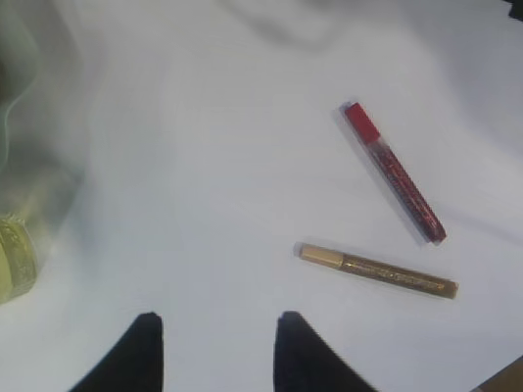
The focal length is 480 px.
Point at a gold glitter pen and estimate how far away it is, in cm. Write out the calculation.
Location: (350, 264)
Endpoints: (300, 251), (456, 291)
Size in pixels = sqrt((456 - 300)^2 + (291 - 251)^2) = 161 px
Actual size ≈ 12.7 cm
Depth = focal length * actual size / size in pixels = 480 * 12.7 / 161 = 37.9 cm
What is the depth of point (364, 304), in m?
0.388
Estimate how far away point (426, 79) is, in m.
0.395
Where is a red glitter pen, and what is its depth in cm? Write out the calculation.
Location: (382, 156)
Endpoints: (347, 104), (440, 241)
Size in pixels = sqrt((440 - 347)^2 + (241 - 104)^2) = 166 px
Actual size ≈ 13.1 cm
Depth = focal length * actual size / size in pixels = 480 * 13.1 / 166 = 37.9 cm
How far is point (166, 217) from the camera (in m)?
0.377
